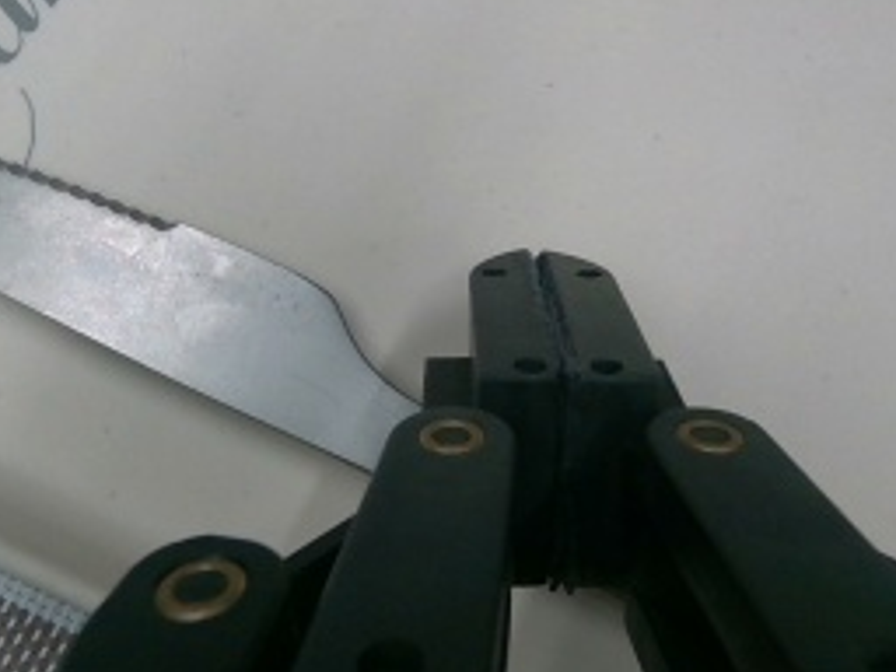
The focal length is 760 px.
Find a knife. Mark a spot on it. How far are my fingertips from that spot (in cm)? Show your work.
Where the fingertips would meet: pixel (551, 363), depth: about 11.2 cm
Knife: pixel (169, 295), depth: about 10.9 cm
Ahead = object depth - fingertip depth = 10.9 - 11.2 = -0.3 cm
Right of the fingertips: about -5.5 cm
Down from the fingertips: about -1.0 cm
Total distance = sqrt(ahead^2 + right^2 + down^2) = sqrt((-0.3)^2 + (-5.5)^2 + (-1.0)^2) = 5.6 cm
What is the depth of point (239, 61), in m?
0.118
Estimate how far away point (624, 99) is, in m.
0.122
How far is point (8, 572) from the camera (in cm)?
10.3
